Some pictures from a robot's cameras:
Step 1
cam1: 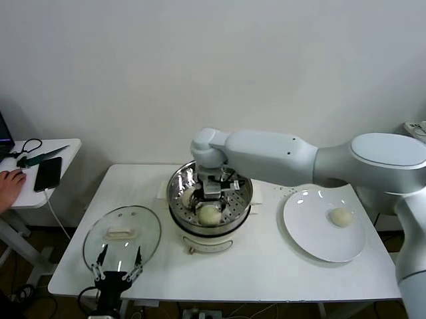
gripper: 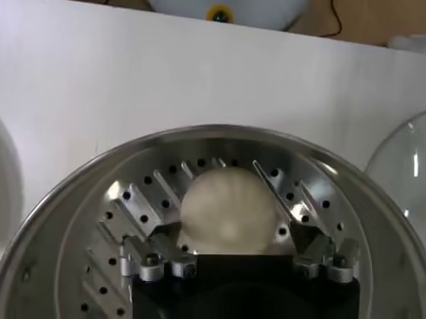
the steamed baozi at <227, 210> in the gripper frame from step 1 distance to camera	0.209 m
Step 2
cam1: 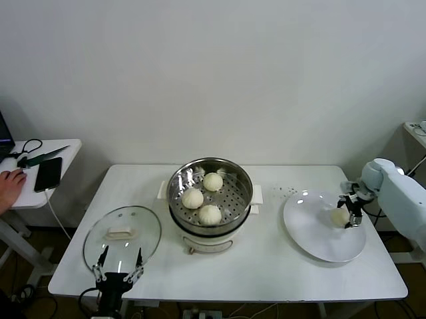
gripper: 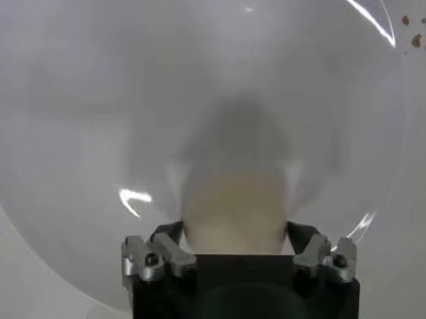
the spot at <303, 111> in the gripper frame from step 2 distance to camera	0.238 m
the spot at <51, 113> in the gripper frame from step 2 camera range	0.221 m
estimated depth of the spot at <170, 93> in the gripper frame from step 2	0.229 m
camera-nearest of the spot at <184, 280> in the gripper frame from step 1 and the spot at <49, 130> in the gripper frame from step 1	the spot at <184, 280> in the gripper frame from step 1
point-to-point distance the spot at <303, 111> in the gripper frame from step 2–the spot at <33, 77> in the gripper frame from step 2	0.210 m
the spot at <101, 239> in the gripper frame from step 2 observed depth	0.235 m
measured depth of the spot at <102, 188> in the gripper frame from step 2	0.233 m
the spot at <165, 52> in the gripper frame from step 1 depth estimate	0.377 m
